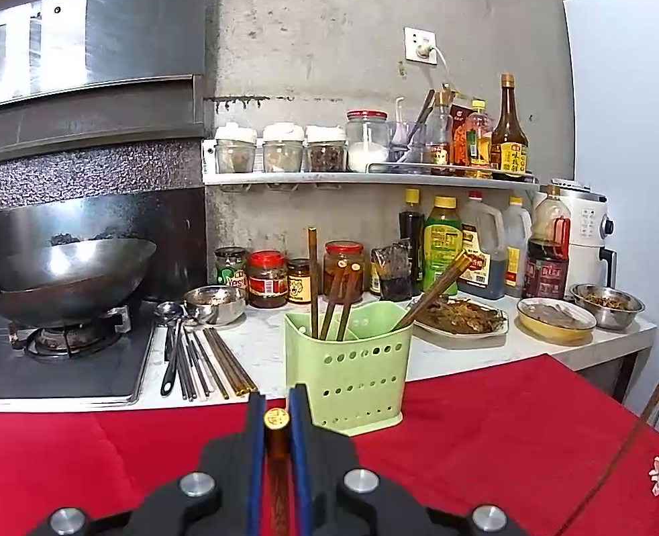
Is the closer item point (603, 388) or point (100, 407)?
point (100, 407)

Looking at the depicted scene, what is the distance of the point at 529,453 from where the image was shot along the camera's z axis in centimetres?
41.7

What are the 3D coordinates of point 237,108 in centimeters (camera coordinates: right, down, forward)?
(-18.9, -34.9, 83.7)

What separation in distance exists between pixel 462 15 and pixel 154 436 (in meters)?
1.167

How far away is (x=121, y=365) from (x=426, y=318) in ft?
1.794

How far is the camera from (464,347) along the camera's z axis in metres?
0.715

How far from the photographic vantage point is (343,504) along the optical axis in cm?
6.9

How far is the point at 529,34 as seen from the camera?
99.4cm

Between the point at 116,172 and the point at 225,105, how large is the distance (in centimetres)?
27.6

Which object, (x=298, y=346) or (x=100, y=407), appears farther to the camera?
(x=100, y=407)

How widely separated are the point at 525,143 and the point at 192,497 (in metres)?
1.058

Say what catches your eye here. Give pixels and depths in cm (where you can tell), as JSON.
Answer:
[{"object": "big wok", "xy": [73, 275]}, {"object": "white kitchen counter", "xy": [268, 348], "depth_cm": 69.4}, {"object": "chopstick", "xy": [280, 524]}, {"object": "green holder", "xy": [351, 367], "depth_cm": 43.5}]

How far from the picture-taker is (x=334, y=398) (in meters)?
0.439

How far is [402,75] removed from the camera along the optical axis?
92.4cm

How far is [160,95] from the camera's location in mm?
749

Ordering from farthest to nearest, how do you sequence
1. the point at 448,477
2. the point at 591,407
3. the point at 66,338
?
the point at 66,338 → the point at 591,407 → the point at 448,477

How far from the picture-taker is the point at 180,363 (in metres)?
0.614

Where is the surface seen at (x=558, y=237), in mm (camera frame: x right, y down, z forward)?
(552, -82, 883)
